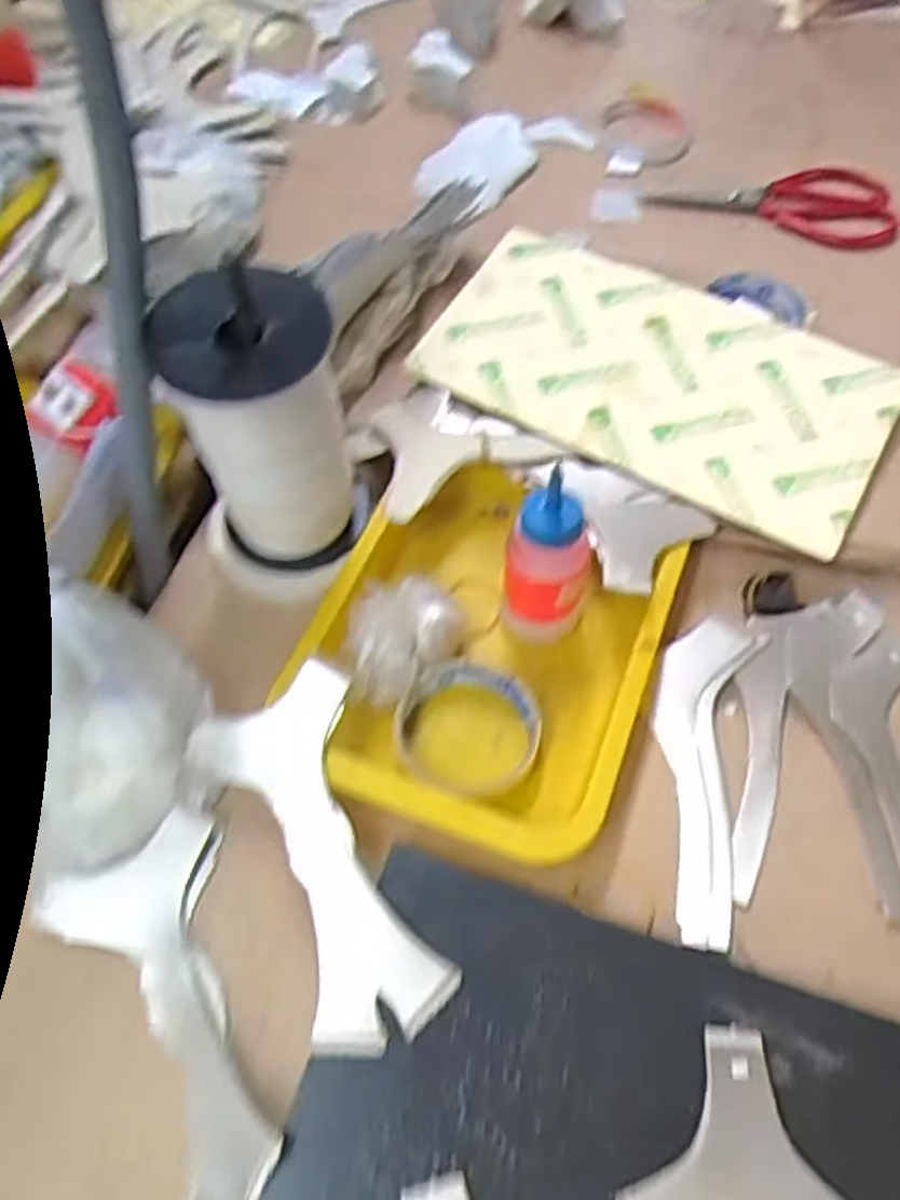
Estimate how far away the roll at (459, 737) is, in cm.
50.1
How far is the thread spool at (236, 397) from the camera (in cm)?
51.6
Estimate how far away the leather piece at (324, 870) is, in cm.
44.5
